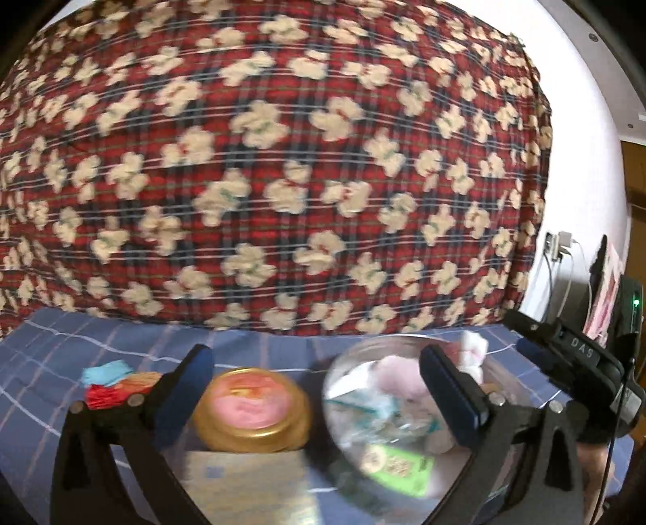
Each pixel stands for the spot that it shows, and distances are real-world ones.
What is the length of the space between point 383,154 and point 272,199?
191 millimetres

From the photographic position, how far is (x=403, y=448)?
0.193 meters

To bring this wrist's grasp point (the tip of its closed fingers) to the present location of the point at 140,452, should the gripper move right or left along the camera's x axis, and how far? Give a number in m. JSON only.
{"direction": "left", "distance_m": 0.047}

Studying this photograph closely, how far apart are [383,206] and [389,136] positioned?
0.119 m

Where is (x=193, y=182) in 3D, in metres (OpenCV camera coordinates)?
(-0.170, -0.130, 0.295)

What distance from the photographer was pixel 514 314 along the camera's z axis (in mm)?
169

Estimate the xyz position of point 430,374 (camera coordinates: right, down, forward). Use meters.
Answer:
(0.050, 0.043, 0.095)

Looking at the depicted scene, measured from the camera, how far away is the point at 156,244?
0.315 metres

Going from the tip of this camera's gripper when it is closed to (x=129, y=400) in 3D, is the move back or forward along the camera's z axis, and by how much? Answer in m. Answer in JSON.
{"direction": "back", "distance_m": 0.071}

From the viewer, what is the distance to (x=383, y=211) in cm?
38.5

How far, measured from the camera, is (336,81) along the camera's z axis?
284 millimetres

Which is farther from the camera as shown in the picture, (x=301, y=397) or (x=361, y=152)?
(x=361, y=152)

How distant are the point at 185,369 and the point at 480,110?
635 millimetres

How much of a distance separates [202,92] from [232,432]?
1.357 feet

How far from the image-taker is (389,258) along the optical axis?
0.428 meters

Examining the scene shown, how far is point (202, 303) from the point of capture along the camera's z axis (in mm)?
372

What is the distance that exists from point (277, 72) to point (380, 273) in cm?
37.8

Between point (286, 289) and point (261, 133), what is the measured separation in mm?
243

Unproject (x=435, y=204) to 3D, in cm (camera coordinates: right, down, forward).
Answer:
(22.5, -13.4, 41.2)

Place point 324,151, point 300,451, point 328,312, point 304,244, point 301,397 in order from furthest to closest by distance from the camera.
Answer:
point 328,312
point 304,244
point 324,151
point 301,397
point 300,451

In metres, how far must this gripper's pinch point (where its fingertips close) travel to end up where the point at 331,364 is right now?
0.255

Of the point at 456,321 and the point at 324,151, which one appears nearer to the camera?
the point at 324,151

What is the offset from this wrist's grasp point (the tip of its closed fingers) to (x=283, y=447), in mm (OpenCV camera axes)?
(-28, 114, 46)

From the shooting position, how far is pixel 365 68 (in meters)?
0.283

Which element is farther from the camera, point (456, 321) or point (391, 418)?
point (456, 321)

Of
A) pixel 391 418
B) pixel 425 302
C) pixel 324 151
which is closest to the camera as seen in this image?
pixel 391 418

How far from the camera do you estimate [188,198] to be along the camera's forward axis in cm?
30.2
